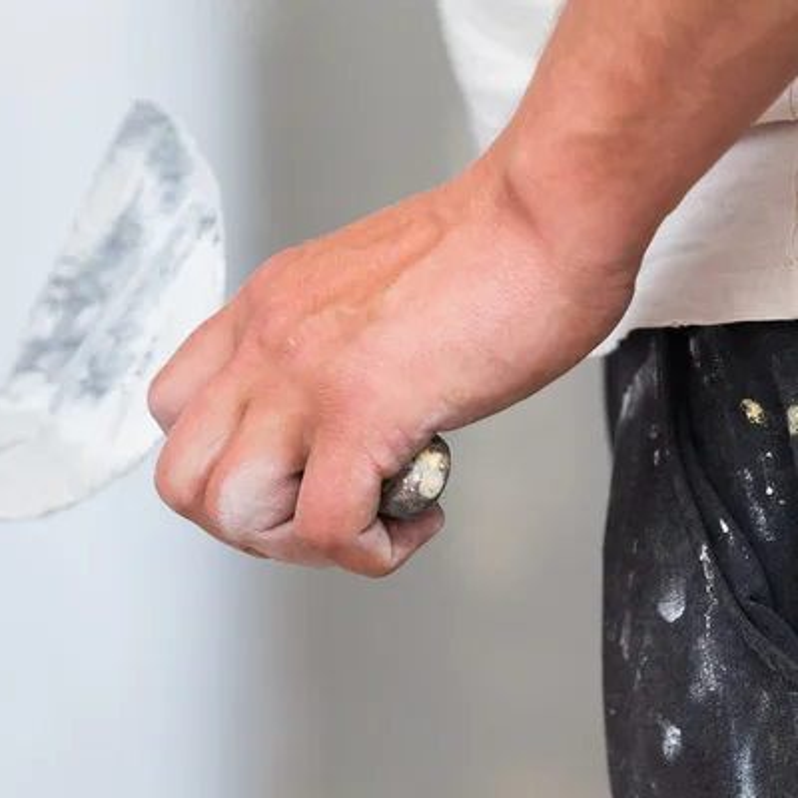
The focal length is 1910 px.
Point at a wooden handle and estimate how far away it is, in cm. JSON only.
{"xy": [417, 483], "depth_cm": 65.2}
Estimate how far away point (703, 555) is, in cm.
72.8
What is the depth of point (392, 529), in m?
0.68
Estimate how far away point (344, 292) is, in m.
0.65
